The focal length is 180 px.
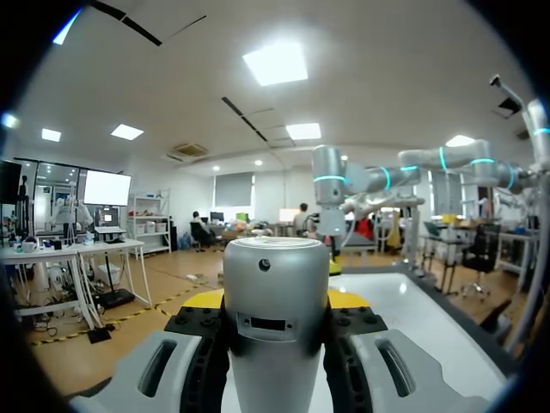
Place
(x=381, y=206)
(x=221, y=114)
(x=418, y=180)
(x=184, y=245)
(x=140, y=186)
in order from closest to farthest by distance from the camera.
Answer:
(x=418, y=180) < (x=381, y=206) < (x=221, y=114) < (x=140, y=186) < (x=184, y=245)

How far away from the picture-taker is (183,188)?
494.0 cm

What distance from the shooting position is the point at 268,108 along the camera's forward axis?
2.471 meters

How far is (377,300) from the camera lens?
438mm

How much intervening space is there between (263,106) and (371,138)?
7.852 ft

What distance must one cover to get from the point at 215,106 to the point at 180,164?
310.1 cm

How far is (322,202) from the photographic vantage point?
0.538 metres

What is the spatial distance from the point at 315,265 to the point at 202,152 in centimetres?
472.0

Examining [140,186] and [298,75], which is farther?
[140,186]

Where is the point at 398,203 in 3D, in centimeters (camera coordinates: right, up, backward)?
(130.8, 10.6, -169.9)

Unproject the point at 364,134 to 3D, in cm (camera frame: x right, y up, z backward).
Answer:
(174.1, 160.0, -318.2)

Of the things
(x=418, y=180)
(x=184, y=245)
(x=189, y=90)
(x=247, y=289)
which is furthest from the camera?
(x=184, y=245)

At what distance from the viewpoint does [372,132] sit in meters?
3.038

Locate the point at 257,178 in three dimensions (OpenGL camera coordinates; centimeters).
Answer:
(-64.3, 101.0, -524.5)

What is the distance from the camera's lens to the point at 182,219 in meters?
4.892

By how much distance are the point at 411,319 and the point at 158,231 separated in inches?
196.32

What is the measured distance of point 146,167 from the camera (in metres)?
3.784

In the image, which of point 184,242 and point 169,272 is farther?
point 184,242

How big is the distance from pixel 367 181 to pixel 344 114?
2.598m

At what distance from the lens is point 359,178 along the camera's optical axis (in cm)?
56.3

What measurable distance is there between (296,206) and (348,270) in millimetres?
4222

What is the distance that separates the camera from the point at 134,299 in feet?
4.852

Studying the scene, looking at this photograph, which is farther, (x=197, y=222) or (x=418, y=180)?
(x=197, y=222)
